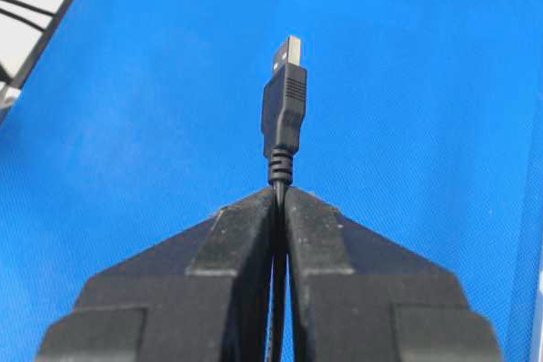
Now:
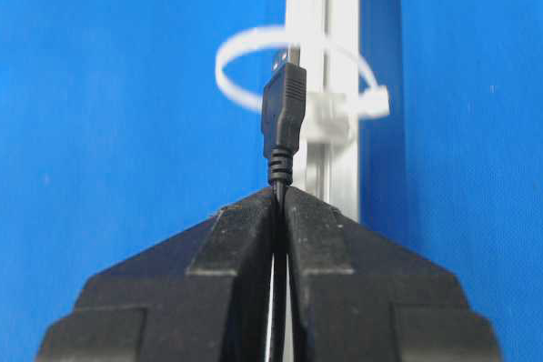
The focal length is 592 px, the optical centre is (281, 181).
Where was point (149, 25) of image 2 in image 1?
[412, 159]
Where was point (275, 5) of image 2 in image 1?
[537, 163]
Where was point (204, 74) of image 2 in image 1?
[463, 223]
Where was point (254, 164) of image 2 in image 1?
[508, 332]
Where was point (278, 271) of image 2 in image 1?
moved
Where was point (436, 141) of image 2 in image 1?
out of view
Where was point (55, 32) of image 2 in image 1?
[321, 149]
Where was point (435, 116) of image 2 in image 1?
out of view
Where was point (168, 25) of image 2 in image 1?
[430, 163]
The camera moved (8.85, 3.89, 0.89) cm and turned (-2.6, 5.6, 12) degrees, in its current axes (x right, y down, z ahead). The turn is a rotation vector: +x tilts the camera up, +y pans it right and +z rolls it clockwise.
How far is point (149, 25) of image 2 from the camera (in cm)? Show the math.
Match in image 1: (412, 159)
Lens distortion: small
Without the rotation = (412, 159) rotated by (2.6, -5.6, -12) degrees = (343, 112)
Shift in x = 343 - 149 = 194 px
Pixels from centre = 343 - 281 = 62 px
Depth = (focal length · move right - pixels from centre · move ahead) / shift = (592 · 8.85 - 62 · 0.89) / 194 = (5239.2 - 55.18) / 194 = 5184.02 / 194 = 26.7 cm
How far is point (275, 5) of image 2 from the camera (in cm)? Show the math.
Match in image 1: (537, 163)
Lens distortion: small
Without the rotation = (537, 163) rotated by (2.6, -5.6, -12) degrees = (461, 92)
Shift in x = 461 - 275 = 186 px
Pixels from centre = 461 - 281 = 180 px
Depth = (focal length · move right - pixels from centre · move ahead) / shift = (592 · 8.85 - 180 · 0.89) / 186 = (5239.2 - 160.2) / 186 = 5079 / 186 = 27.3 cm
